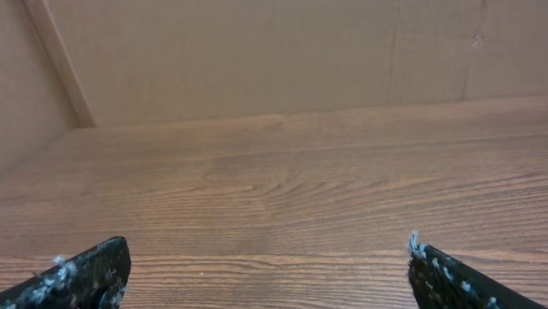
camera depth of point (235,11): 53.4 cm.
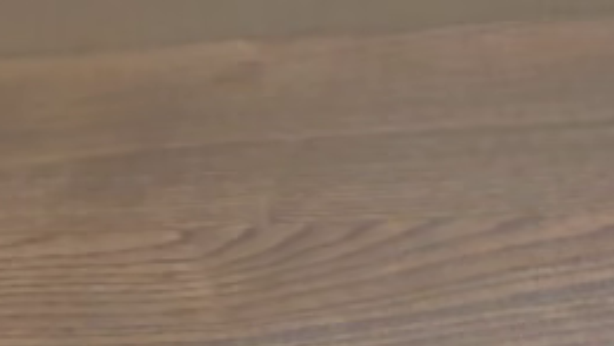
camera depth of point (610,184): 41.9 cm.
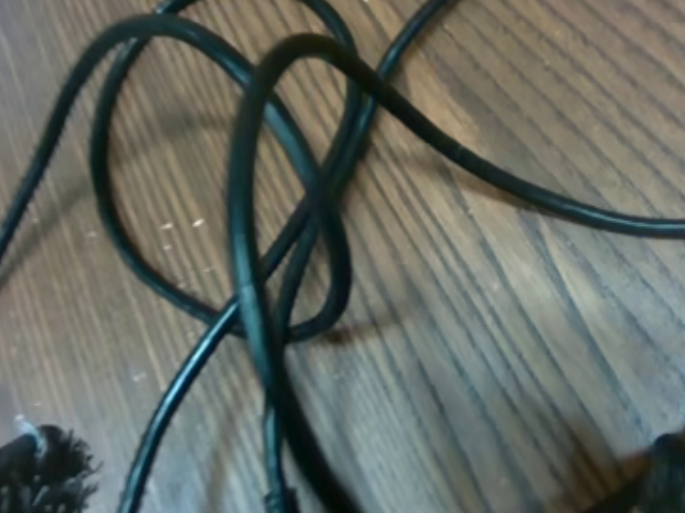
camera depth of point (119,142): 20.7 cm.
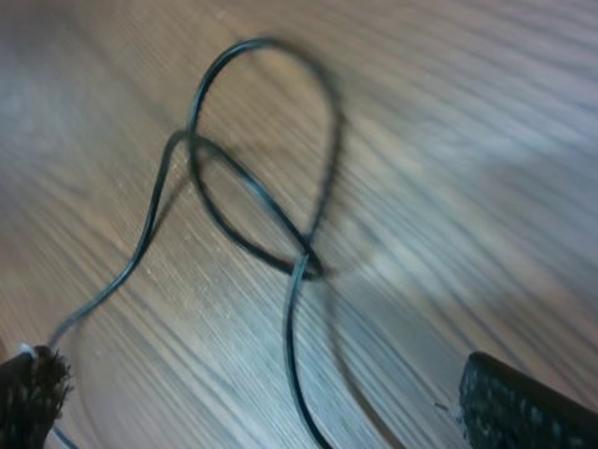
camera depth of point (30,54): 32.2 cm.
